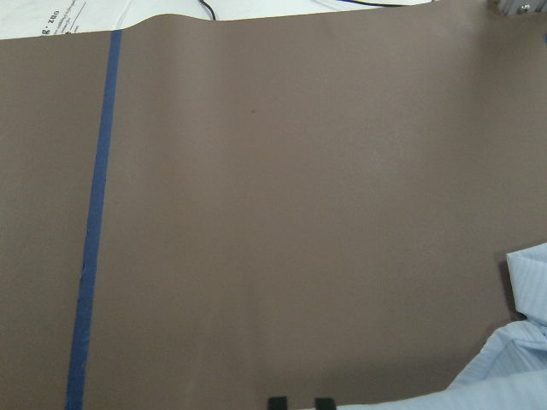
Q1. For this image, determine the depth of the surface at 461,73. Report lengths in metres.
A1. Around 0.349 metres.

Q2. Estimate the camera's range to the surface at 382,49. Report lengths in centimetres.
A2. The camera is 36.3 centimetres from the surface at 382,49.

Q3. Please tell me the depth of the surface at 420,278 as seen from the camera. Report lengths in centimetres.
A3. Roughly 25.9 centimetres.

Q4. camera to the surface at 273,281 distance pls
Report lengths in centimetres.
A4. It's roughly 25.9 centimetres from the lens.

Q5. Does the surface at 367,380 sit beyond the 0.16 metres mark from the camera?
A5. Yes

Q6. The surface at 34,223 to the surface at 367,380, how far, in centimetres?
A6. Roughly 24.6 centimetres in a straight line.

